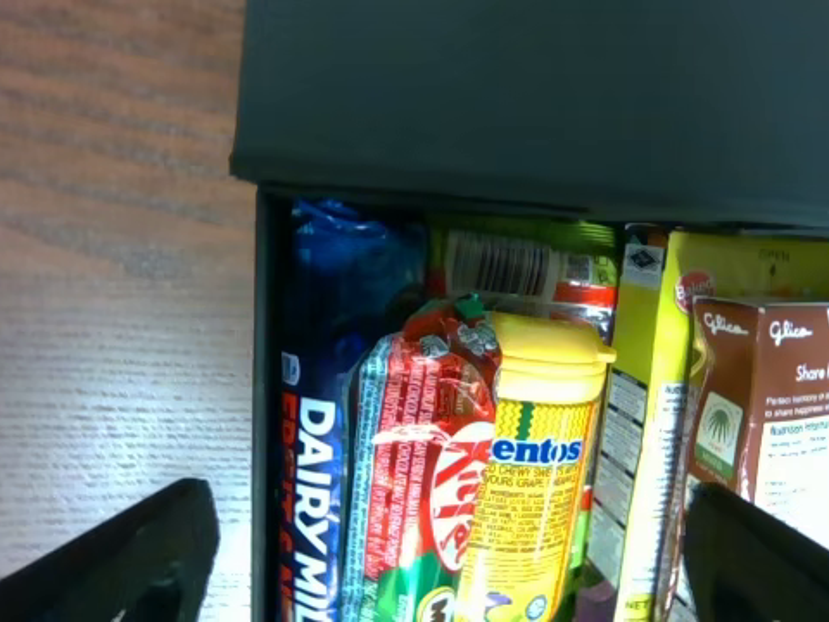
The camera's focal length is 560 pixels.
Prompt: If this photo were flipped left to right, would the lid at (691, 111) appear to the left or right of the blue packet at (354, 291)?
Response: Left.

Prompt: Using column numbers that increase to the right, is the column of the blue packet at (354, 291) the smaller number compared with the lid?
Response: Yes.

